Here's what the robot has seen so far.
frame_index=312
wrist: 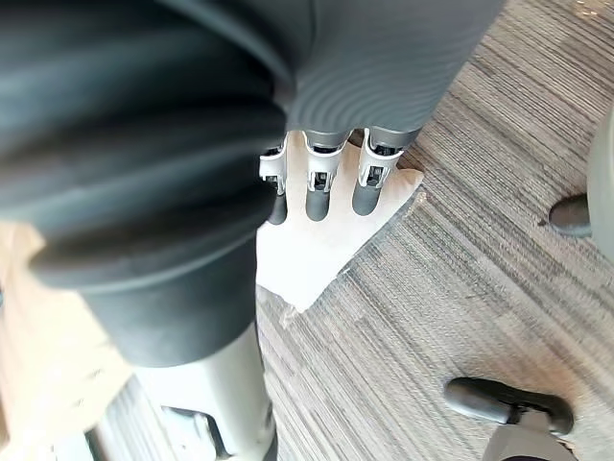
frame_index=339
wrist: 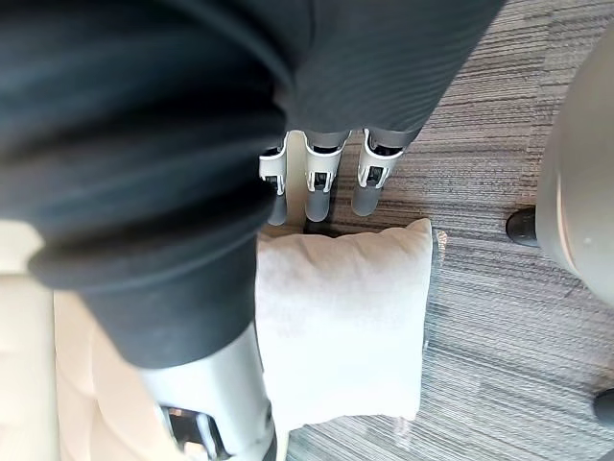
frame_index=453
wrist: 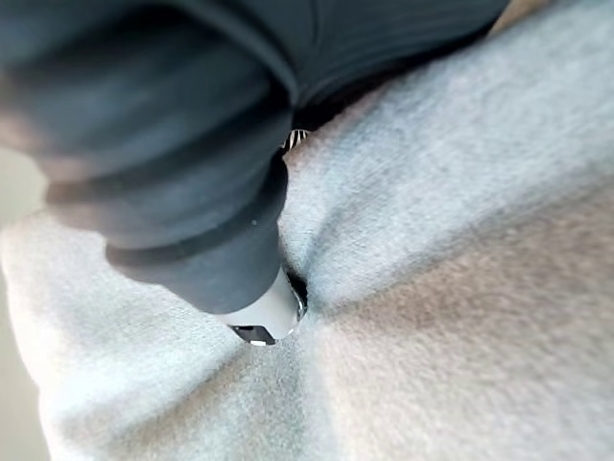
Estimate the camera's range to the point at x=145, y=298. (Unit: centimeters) 10.4
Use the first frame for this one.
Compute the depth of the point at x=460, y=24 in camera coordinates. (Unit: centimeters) 6.5
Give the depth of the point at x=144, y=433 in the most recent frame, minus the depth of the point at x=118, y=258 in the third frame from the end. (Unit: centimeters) 5.7
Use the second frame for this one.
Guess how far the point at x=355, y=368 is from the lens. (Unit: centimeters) 50.4
